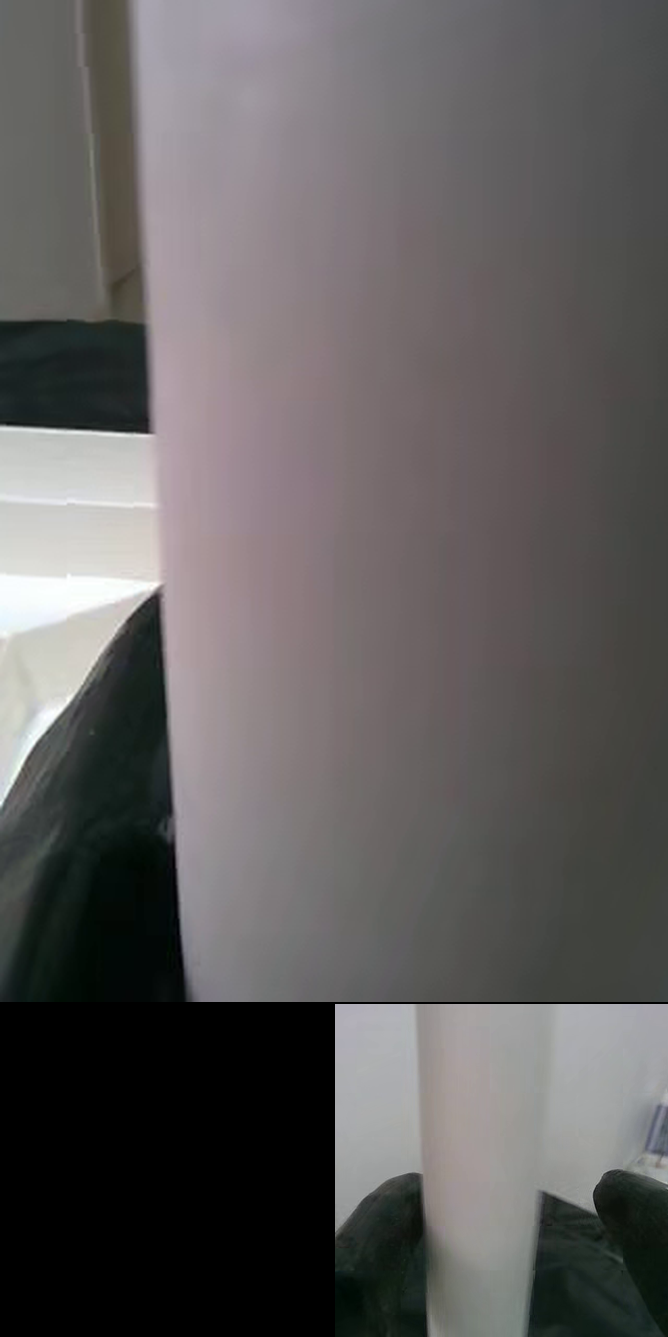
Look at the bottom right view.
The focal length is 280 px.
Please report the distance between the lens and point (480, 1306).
8.3 cm
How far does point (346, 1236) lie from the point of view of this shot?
6.0 cm
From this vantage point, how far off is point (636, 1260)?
7.7 cm
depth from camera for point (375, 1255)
6.0 cm
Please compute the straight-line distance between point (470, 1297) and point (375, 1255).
3.5 cm
